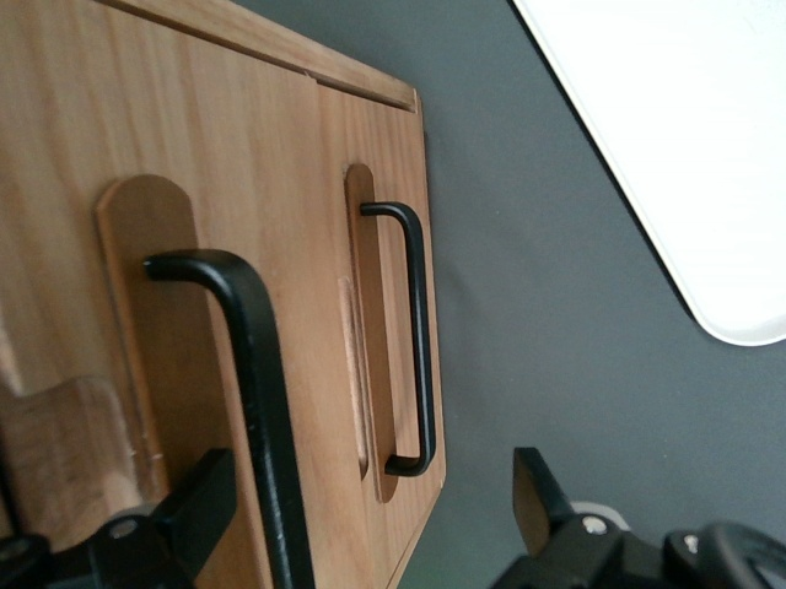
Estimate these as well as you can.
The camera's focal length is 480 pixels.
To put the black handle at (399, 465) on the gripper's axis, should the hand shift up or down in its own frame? Down.
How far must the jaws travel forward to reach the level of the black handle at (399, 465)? 13.5 cm.
